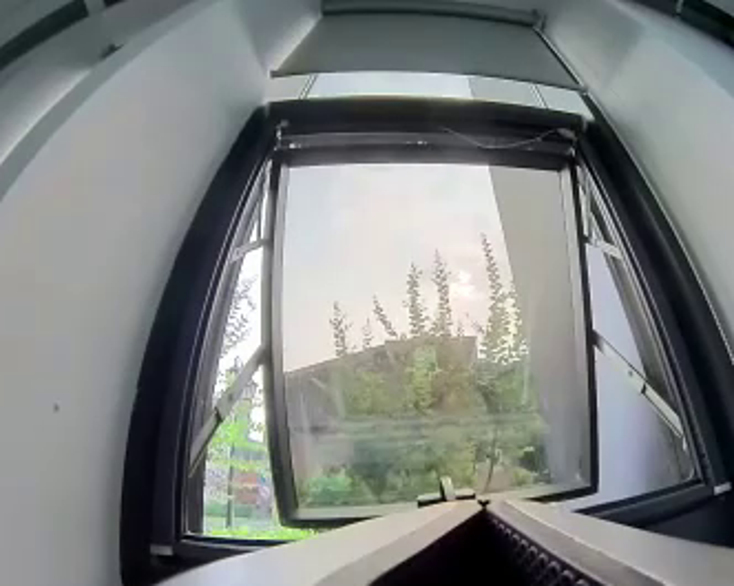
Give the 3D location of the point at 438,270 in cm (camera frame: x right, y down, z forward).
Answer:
(15.0, -4.9, 71.3)

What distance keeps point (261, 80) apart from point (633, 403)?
1010 millimetres

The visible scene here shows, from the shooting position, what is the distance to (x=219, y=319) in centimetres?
58.3

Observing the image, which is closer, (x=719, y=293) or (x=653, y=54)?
(x=719, y=293)

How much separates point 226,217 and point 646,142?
75.9cm

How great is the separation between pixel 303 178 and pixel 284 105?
0.536ft

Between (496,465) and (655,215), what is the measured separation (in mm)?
600

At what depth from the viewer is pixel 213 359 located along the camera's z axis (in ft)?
1.82

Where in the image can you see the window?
(418, 335)

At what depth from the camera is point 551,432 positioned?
0.62 m

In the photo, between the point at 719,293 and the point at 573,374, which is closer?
the point at 719,293

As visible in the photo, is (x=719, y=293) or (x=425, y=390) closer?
(x=719, y=293)

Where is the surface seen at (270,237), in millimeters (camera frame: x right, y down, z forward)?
(-202, -115, 739)

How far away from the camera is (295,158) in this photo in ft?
2.58

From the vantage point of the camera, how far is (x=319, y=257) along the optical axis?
0.75m

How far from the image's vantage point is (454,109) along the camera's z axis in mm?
675

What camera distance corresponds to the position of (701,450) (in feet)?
0.82

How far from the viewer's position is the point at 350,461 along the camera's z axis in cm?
66.9
